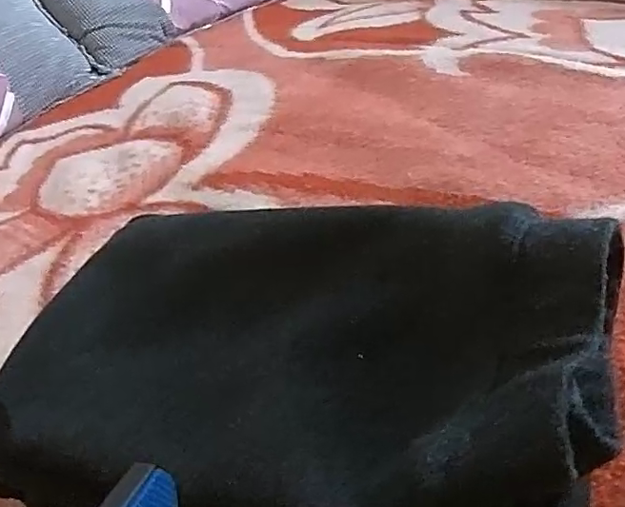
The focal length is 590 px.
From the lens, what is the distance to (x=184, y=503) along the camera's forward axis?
0.156m

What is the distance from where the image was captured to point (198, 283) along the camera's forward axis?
226 mm

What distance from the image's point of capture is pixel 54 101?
0.806 m

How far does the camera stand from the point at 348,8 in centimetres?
86.7

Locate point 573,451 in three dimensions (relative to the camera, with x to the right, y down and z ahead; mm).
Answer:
(60, 46, 122)

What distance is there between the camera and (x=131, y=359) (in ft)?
0.694

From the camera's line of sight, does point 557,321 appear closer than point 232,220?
Yes

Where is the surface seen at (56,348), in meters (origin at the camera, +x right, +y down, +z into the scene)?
(-0.107, 0.037, 0.225)

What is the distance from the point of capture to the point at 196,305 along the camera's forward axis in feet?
0.721

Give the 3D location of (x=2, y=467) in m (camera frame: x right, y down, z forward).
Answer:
(-0.123, 0.078, 0.193)

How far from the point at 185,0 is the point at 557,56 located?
2.282 feet

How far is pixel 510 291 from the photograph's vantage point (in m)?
0.164

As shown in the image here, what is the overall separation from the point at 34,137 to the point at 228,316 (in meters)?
0.637

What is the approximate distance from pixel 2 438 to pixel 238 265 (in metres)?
0.108

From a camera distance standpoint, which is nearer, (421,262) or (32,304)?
(421,262)

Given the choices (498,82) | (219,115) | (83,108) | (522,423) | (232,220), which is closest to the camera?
(522,423)

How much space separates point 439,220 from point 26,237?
39.8 cm

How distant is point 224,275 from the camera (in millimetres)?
223

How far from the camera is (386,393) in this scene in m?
0.162

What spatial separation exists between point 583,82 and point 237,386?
0.430 m

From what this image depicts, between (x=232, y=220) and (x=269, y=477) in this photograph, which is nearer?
(x=269, y=477)

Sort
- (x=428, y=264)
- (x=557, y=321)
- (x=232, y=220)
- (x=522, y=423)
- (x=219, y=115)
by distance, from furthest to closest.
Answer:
(x=219, y=115)
(x=232, y=220)
(x=428, y=264)
(x=557, y=321)
(x=522, y=423)

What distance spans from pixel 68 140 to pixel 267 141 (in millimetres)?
320
